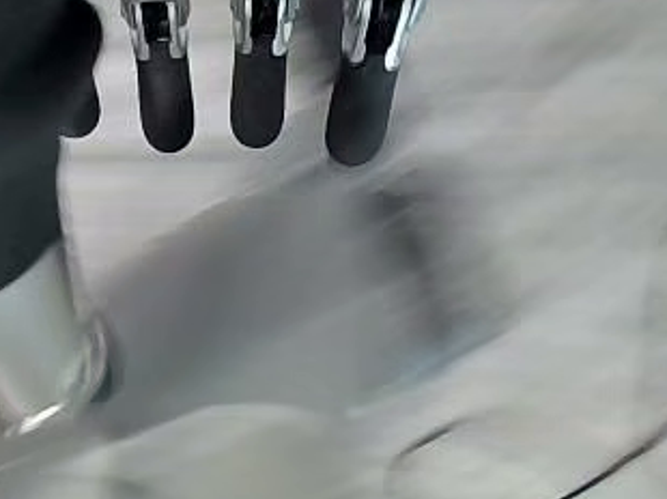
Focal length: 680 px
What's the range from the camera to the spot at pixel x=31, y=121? The spot at pixel x=31, y=121 sits about 3 in away.
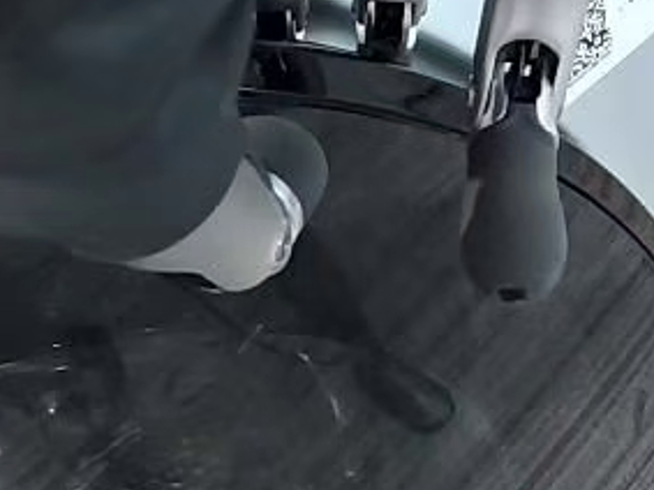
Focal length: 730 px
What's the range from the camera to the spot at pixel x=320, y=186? The spot at pixel x=320, y=186 sits about 6 in away.
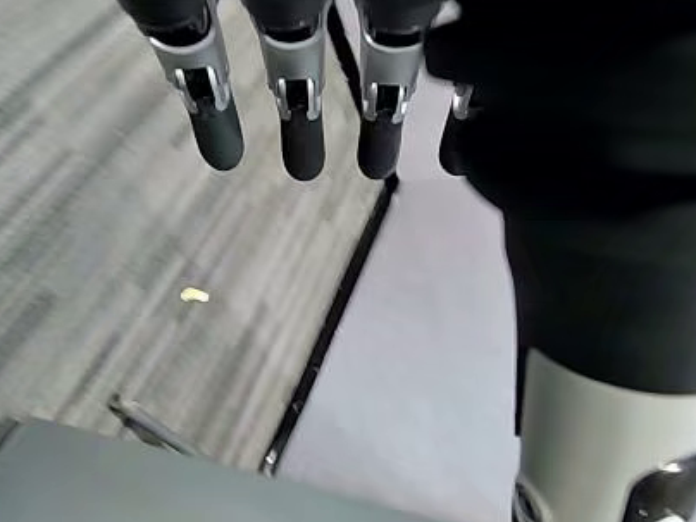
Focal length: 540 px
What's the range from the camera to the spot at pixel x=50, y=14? The spot at pixel x=50, y=14 sits about 29 in away.
